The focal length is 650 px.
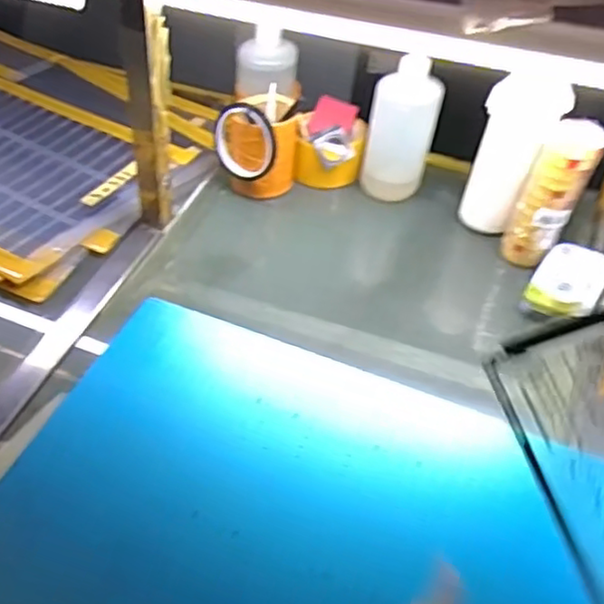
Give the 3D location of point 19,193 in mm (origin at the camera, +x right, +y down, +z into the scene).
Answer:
(-346, -134, 767)

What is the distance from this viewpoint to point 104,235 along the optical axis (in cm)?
73.1

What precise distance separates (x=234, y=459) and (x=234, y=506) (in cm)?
4.1

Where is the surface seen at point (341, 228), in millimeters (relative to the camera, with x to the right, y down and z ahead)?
(49, -93, 852)

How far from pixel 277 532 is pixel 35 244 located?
1.346ft

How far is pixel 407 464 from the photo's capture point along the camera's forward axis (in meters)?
0.574

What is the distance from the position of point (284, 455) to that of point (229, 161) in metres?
0.389

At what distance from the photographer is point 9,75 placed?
3.066 feet

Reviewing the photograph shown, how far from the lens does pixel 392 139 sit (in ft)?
2.602

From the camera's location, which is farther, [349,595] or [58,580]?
[349,595]

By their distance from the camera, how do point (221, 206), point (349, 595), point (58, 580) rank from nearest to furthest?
point (58, 580) → point (349, 595) → point (221, 206)

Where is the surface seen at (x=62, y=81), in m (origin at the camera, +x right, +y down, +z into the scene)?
(-0.376, -0.347, 1.000)

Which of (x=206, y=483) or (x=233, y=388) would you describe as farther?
(x=233, y=388)

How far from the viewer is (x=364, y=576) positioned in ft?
1.742

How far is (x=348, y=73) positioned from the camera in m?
0.834

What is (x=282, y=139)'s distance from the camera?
79.9cm

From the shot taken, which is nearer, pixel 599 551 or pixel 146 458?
pixel 599 551

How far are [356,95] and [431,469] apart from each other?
490 millimetres

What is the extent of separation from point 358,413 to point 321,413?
33mm

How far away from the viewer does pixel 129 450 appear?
538mm

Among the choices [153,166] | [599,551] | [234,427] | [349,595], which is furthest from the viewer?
[153,166]

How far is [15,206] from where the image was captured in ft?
2.428

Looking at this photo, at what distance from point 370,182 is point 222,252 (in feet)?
0.706
